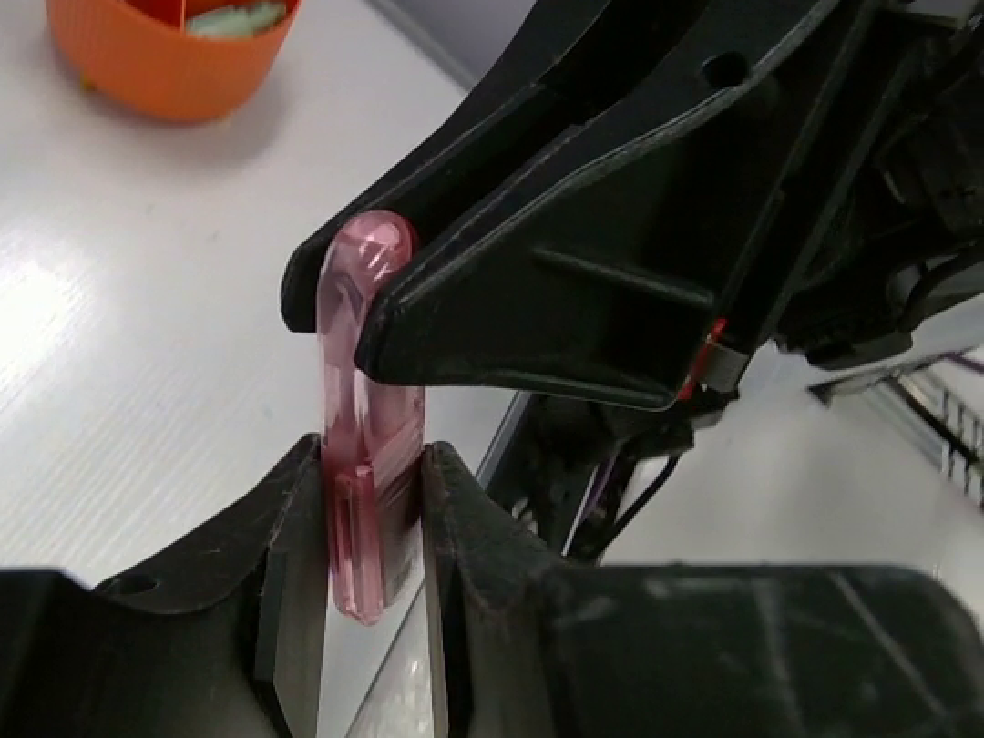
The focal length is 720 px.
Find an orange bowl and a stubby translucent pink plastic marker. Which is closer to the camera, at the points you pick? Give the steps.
Orange bowl: at (135, 57), depth ~ 41.0 cm
Stubby translucent pink plastic marker: at (374, 421), depth ~ 12.4 cm
Depths: 12.4 < 41.0
Answer: stubby translucent pink plastic marker
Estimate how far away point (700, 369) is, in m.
0.160
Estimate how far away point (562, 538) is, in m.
0.502
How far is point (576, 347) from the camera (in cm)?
14.8
